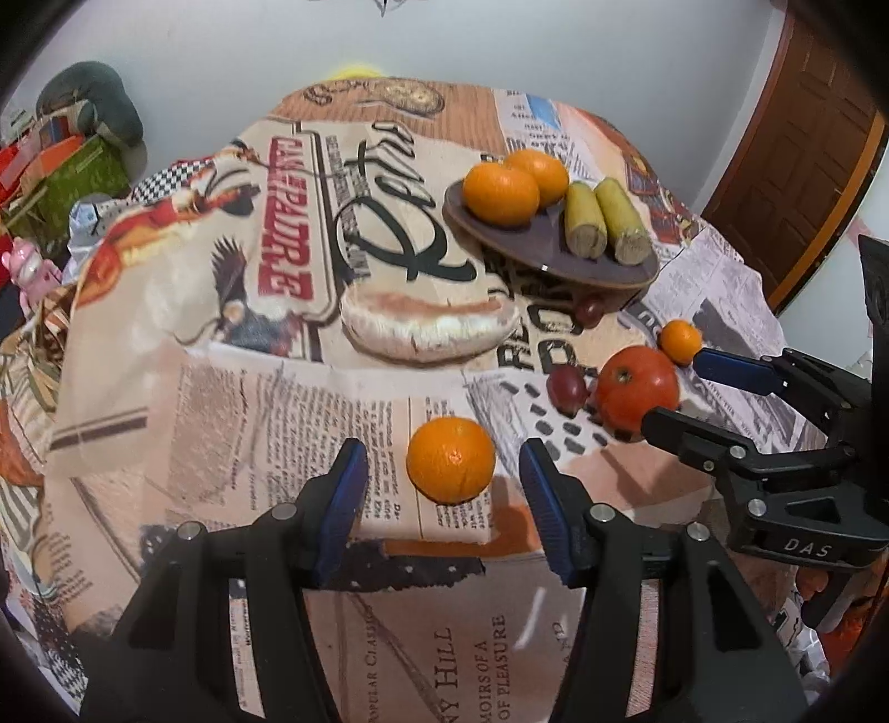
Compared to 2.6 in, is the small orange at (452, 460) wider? No.
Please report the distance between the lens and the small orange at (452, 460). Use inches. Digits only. 5.0
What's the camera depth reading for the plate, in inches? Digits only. 9.9
